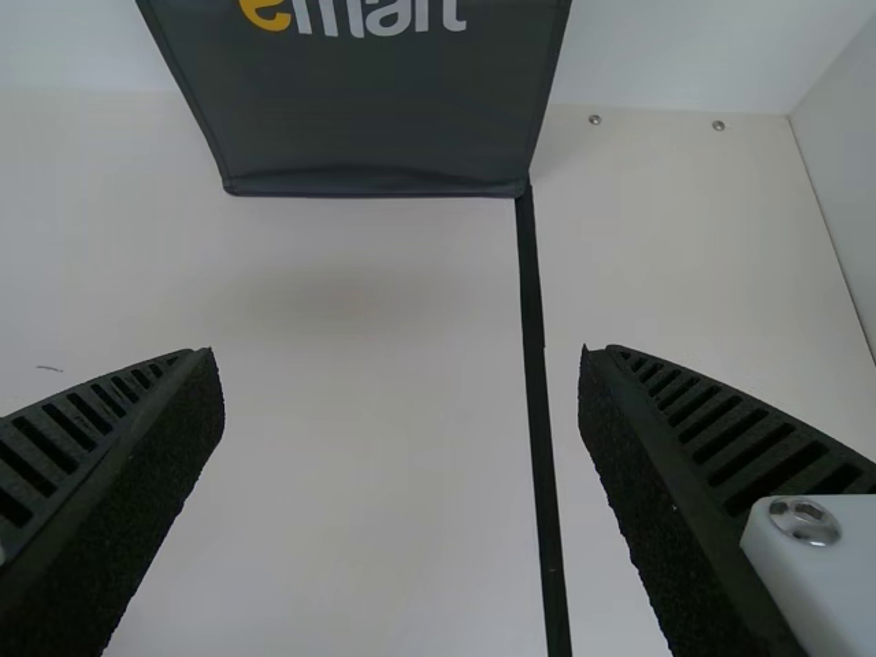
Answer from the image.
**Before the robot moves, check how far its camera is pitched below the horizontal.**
about 65 deg

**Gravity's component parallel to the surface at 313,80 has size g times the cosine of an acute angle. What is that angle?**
about 5 deg

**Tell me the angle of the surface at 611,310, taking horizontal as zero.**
about 0 deg

